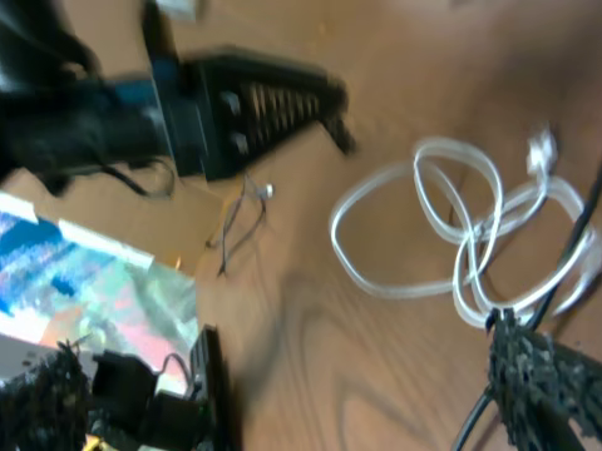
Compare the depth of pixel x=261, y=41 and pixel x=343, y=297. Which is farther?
pixel x=261, y=41
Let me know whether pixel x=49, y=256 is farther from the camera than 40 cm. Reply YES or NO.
YES.
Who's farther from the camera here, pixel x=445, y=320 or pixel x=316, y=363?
pixel x=316, y=363
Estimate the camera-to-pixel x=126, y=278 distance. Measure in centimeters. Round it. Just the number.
98
